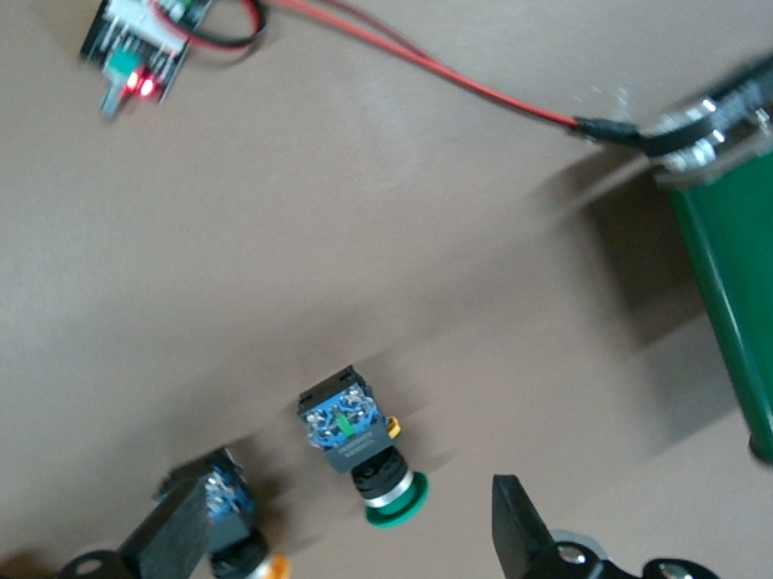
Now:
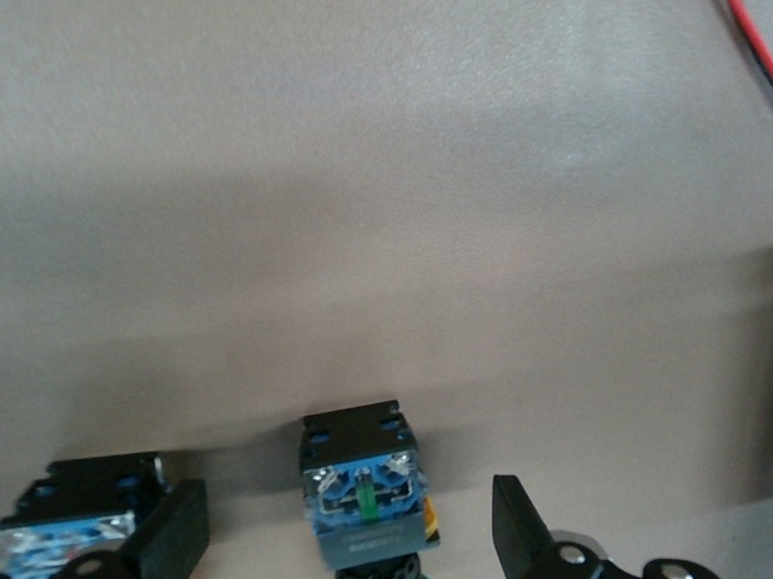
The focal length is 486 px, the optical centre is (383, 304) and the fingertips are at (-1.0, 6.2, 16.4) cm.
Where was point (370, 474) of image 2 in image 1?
[338, 407]
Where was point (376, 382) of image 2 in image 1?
[333, 357]
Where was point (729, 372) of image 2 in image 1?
[573, 266]
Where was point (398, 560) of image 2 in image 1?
[382, 456]
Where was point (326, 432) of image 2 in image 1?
[310, 395]
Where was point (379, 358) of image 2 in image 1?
[328, 342]
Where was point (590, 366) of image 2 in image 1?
[469, 299]
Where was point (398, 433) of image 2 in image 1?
[349, 378]
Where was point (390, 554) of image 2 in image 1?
[373, 452]
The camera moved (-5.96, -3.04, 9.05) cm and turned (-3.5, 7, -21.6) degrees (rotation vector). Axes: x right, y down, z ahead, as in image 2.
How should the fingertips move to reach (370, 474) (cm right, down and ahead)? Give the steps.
In image 1: (338, 407)
Lens distortion: small
Corrected for the turn = (338, 407) rotated by (3.5, -7, 21.6) degrees = (249, 344)
Shift in y = 344 - 474 = -130 px
Pixels from centre = 344 - 304 = 40 px
Depth = (focal length * move down - pixels from centre * move ahead) / shift = (486 * (-3.04) - 40 * 9.05) / (-130) = (-1477.44 - 362) / (-130) = -1839.44 / (-130) = 14.1 cm
Right of the camera = (x - centre x) * depth / focal length = (370 - 383) * 14.1 / 486 = -0.4 cm
Down from the camera = (y - centre y) * depth / focal length = (474 - 304) * 14.1 / 486 = 4.9 cm
Offset = (right, down, depth) - fingertips = (-0.4, 4.9, 14.1) - (-1.0, 6.2, 16.4) = (0.6, -1.3, -2.3) cm
Would the fingertips close on that exact spot? maybe
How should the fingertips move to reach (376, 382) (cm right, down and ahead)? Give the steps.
In image 1: (333, 357)
Lens distortion: small
Corrected for the turn = (333, 357) rotated by (3.5, -7, 21.6) degrees = (263, 295)
Shift in x = 263 - 376 = -113 px
Pixels from centre = 263 - 383 = -120 px
Depth = (focal length * move right - pixels from centre * move ahead) / shift = (486 * (-5.96) - (-120) * 9.05) / (-113) = (-2896.56 - (-1086)) / (-113) = -1810.56 / (-113) = 16.0 cm
Right of the camera = (x - centre x) * depth / focal length = (376 - 383) * 16.0 / 486 = -0.2 cm
Down from the camera = (y - centre y) * depth / focal length = (382 - 304) * 16.0 / 486 = 2.6 cm
Offset = (right, down, depth) - fingertips = (-0.2, 2.6, 16.0) - (-1.0, 6.2, 16.4) = (0.8, -3.6, -0.4) cm
Would the fingertips close on that exact spot? no
